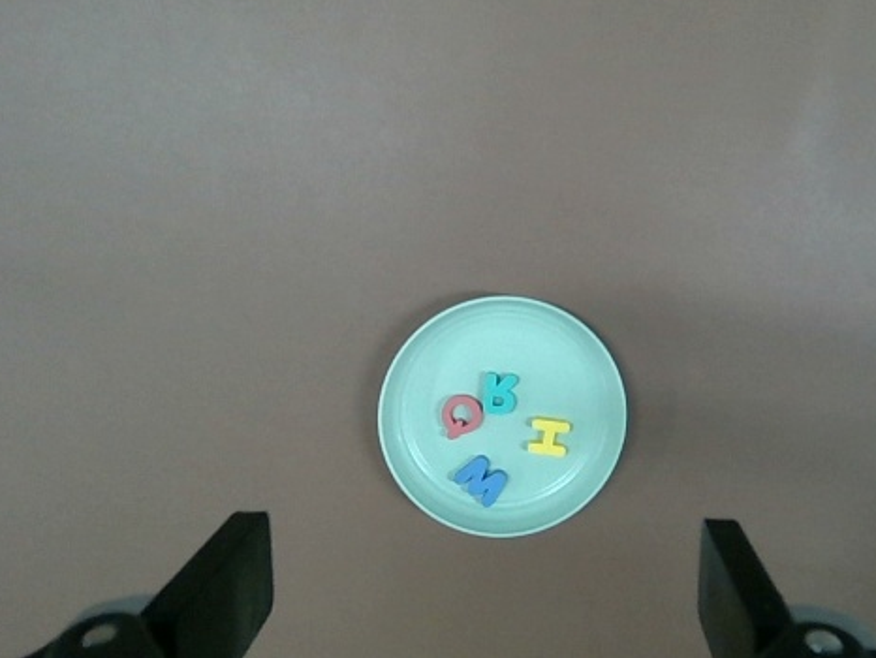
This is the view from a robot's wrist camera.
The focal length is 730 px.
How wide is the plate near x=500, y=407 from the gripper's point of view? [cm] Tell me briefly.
Width-wise, the plate near x=500, y=407 comes in at 20.0 cm.
